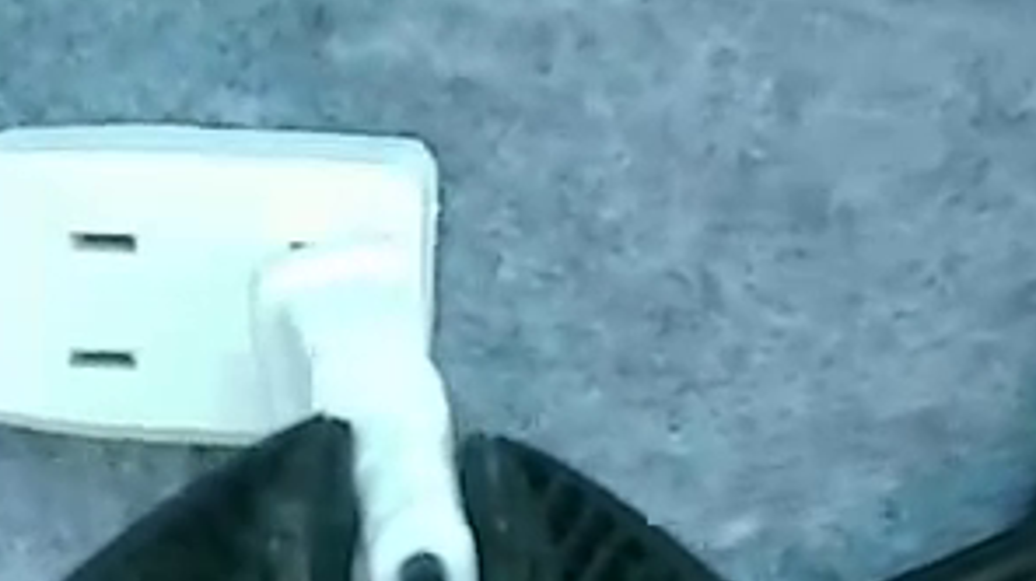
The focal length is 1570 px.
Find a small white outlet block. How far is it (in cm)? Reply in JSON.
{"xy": [78, 267], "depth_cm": 14.0}
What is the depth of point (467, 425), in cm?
15.9
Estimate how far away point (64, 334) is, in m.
0.142
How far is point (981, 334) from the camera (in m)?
0.152
